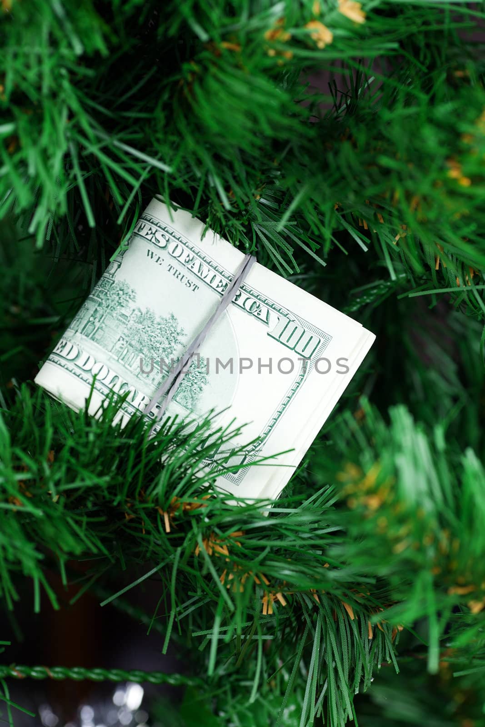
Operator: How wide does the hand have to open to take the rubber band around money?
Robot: ~0.1 inches
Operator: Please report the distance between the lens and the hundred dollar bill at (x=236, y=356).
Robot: ~9.8 inches
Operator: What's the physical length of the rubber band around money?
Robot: ~2.4 inches
